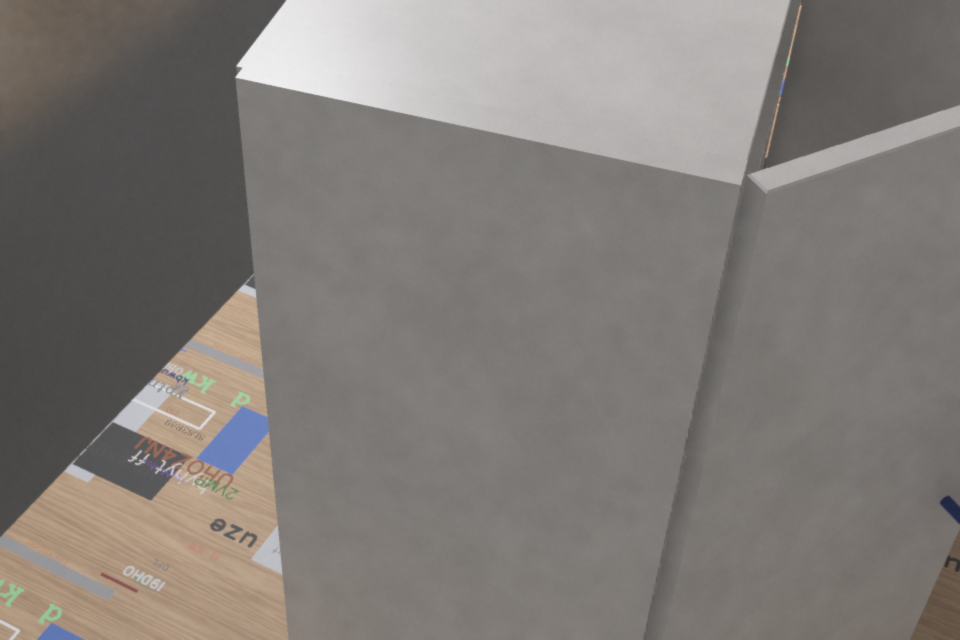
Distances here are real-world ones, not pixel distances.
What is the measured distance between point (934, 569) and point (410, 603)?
355mm

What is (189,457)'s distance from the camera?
1.11 metres

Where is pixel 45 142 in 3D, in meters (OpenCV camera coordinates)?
(-0.384, -0.157, 1.252)

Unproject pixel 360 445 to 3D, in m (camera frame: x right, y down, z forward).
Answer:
(-0.065, 0.068, 0.771)

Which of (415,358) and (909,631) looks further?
(909,631)

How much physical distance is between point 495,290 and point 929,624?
533mm

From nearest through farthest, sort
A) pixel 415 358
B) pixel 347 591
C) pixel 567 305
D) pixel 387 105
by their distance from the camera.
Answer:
pixel 387 105 < pixel 567 305 < pixel 415 358 < pixel 347 591

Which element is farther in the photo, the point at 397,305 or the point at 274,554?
the point at 274,554

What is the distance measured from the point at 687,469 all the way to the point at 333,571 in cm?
25.3

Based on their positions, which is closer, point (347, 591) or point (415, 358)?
point (415, 358)

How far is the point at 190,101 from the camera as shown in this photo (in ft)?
4.73

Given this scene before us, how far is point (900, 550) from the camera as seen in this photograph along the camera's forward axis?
89.4 centimetres

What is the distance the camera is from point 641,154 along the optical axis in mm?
595

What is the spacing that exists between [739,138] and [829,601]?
39.7cm

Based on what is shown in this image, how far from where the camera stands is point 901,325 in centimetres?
70.7

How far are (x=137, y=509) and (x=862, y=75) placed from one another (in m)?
0.62

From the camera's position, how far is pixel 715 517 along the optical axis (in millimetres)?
743

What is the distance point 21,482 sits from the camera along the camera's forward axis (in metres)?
1.41

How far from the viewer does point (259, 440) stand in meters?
1.12

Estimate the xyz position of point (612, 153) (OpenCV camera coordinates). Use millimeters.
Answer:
(56, -70, 595)

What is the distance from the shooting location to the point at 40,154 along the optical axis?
1.25 metres

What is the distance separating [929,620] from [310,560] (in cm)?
46.5

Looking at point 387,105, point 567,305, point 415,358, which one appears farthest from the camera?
point 415,358
